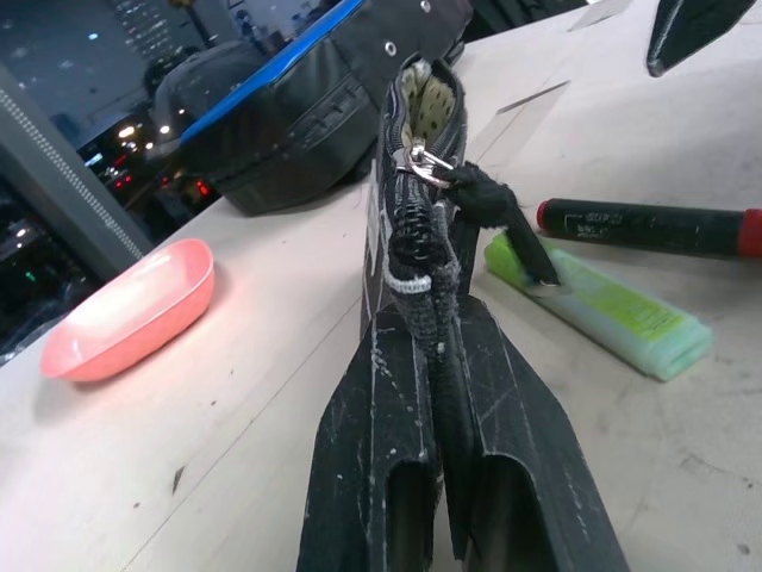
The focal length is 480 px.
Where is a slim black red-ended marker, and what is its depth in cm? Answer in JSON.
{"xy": [668, 229], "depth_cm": 20.0}
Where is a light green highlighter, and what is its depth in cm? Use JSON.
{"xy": [651, 334], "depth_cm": 16.1}
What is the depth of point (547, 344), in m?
0.19
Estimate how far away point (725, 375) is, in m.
0.15
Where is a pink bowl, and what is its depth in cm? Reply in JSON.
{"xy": [162, 294], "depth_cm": 41.0}
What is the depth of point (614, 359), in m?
0.17
